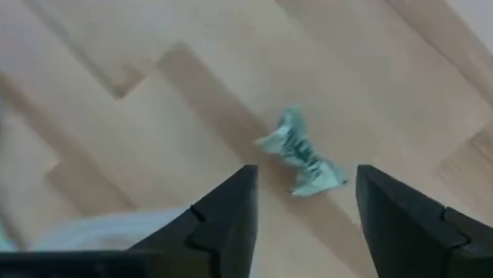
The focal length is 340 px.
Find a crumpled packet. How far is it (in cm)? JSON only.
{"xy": [300, 156], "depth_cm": 15.3}
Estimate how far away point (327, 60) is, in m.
0.158
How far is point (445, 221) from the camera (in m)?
0.068
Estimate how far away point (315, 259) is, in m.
0.166
